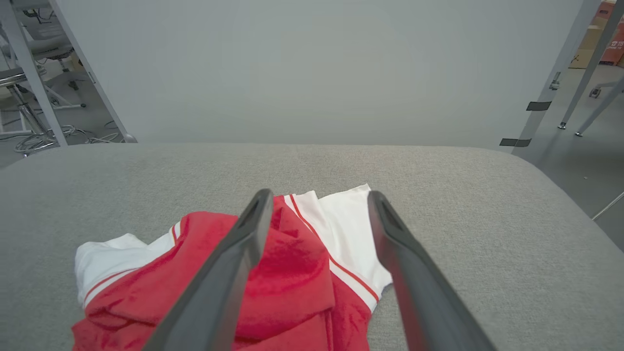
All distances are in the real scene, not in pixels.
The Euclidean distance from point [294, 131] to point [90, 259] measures fifty-three centimetres.
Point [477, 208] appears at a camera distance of thirty centimetres.
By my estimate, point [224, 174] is thirty-seven centimetres from the camera.
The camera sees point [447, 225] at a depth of twenty-eight centimetres.
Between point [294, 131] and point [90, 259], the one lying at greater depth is point [294, 131].
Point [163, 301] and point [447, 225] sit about twenty-nine centimetres from each other.
